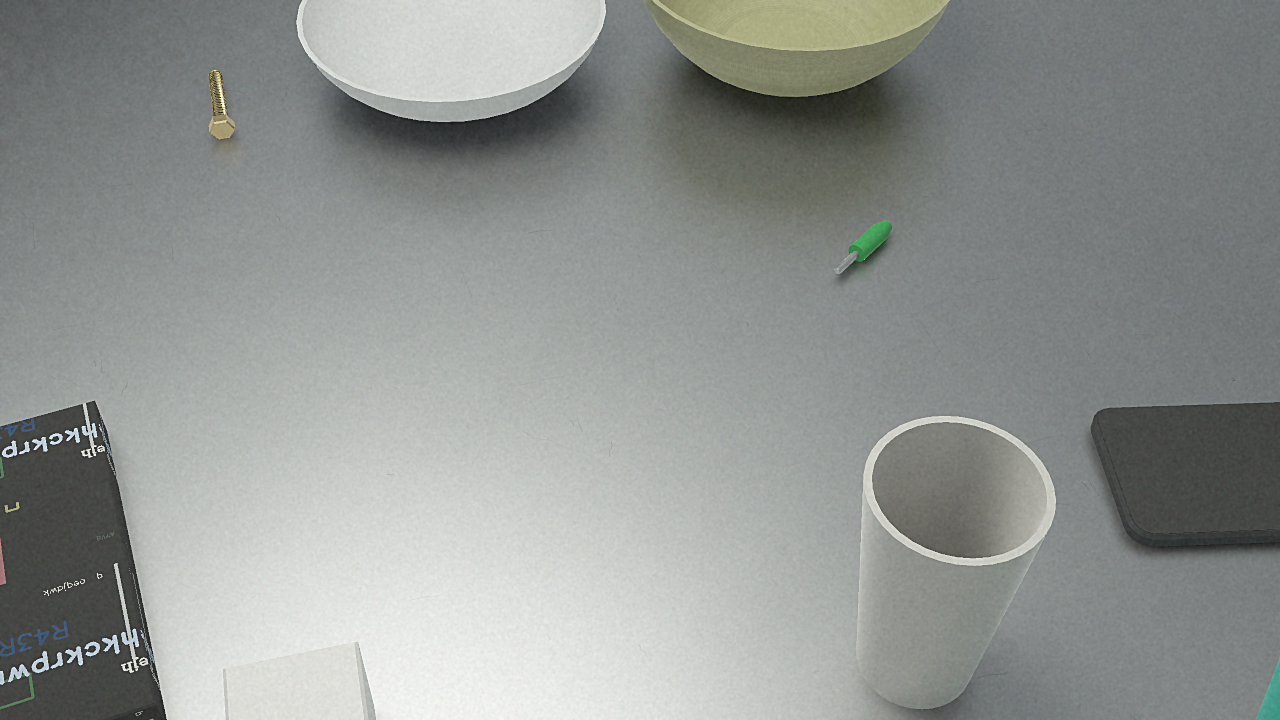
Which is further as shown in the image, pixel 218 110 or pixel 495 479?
pixel 218 110

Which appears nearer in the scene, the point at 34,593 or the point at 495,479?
the point at 34,593

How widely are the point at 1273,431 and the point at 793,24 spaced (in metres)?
0.39

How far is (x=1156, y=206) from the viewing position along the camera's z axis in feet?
2.57

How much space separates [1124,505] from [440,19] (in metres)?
0.51

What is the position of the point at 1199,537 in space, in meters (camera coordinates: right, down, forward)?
(0.241, 0.076, 0.621)

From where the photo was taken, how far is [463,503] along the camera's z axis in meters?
0.64

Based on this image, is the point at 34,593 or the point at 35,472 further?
the point at 35,472

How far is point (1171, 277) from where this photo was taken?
0.74 metres

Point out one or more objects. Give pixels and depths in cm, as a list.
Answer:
- bolt (220,115): 81.4 cm
- plug (866,244): 74.6 cm

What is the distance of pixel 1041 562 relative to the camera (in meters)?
0.62

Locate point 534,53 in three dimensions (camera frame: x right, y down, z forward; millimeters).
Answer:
(-64, -185, 871)

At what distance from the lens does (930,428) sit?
52.9cm

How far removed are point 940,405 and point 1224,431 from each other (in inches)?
5.04

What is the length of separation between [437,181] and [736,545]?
0.951ft

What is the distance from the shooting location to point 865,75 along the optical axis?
0.80m

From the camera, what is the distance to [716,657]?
587mm

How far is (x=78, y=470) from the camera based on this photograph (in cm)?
62.3
